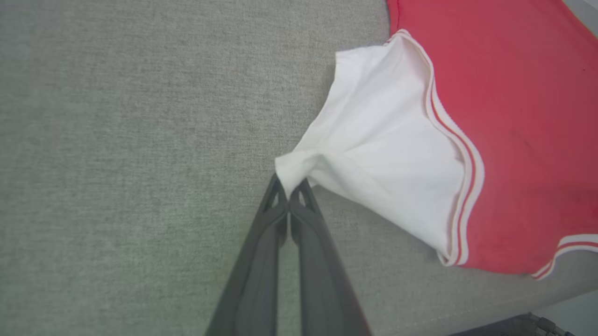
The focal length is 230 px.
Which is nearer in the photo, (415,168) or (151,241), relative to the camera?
(151,241)

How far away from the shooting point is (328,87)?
149 millimetres

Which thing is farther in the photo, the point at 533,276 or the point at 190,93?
the point at 533,276

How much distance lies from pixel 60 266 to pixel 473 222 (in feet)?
0.745

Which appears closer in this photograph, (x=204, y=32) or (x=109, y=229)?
(x=109, y=229)

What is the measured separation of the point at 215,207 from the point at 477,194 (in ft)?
0.531

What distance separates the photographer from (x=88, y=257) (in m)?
0.103

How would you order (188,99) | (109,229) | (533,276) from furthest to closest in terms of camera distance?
(533,276) > (188,99) > (109,229)

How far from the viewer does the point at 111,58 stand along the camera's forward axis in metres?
0.129

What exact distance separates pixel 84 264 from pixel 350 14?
0.227m

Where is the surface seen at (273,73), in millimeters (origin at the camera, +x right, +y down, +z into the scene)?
(-15, -55, 144)

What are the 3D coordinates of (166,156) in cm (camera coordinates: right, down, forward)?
(-6.9, -0.2, 11.9)

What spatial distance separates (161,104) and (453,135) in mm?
184

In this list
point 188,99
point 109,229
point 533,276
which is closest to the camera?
point 109,229

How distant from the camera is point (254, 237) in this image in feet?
0.227

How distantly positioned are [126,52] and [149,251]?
115 millimetres

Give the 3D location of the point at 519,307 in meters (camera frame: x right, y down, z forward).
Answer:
(0.156, 0.104, 0.149)

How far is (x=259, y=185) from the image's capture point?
125mm

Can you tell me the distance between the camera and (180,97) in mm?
129

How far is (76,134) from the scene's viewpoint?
11.4 centimetres

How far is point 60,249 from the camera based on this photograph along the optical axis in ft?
0.333

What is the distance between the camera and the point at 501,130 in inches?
6.53
